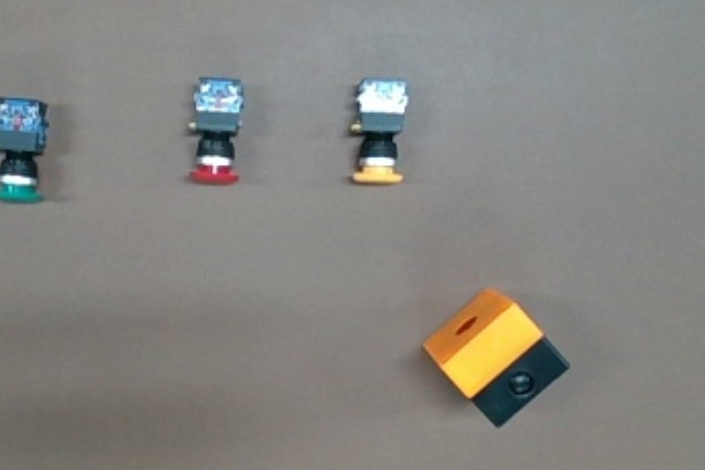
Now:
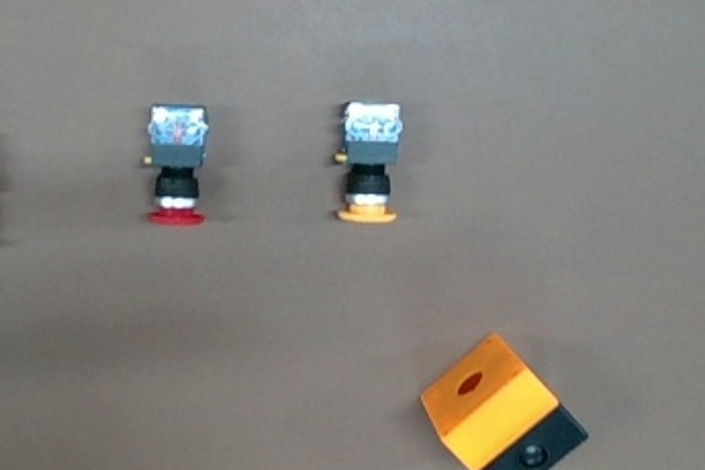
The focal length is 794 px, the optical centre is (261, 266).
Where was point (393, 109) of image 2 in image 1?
[401, 85]
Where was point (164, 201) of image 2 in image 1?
[205, 159]
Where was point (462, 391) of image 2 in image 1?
[460, 332]
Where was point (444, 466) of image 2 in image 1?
[444, 409]
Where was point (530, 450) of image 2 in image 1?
[518, 379]
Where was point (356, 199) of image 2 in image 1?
[368, 161]
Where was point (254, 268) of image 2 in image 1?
[279, 225]
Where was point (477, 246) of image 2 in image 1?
[472, 209]
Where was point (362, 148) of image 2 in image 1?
[374, 118]
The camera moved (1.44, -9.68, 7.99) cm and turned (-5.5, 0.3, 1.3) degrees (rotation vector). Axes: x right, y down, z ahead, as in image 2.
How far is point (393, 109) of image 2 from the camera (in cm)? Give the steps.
Same point in image 1: (401, 85)
Lens distortion: small
Corrected for the turn = (401, 85) rotated by (5.5, -0.3, -1.3) degrees = (395, 0)
Parallax in y = 0 - 109 = -109 px
Pixels from centre = 0 - 266 = -266 px
Depth = (focal length * move down - pixels from centre * move ahead) / parallax = (794 * (-9.68) - (-266) * 7.99) / (-109) = (-7685.92 - (-2125.34)) / (-109) = -5560.58 / (-109) = 51.0 cm
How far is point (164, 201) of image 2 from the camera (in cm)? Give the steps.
Same point in image 1: (205, 159)
Lens distortion: small
Corrected for the turn = (205, 159) rotated by (5.5, -0.3, -1.3) degrees = (196, 81)
Parallax in y = 81 - 201 = -120 px
Pixels from centre = 81 - 266 = -185 px
Depth = (focal length * move down - pixels from centre * move ahead) / parallax = (794 * (-9.68) - (-185) * 7.99) / (-120) = (-7685.92 - (-1478.15)) / (-120) = -6207.77 / (-120) = 51.7 cm
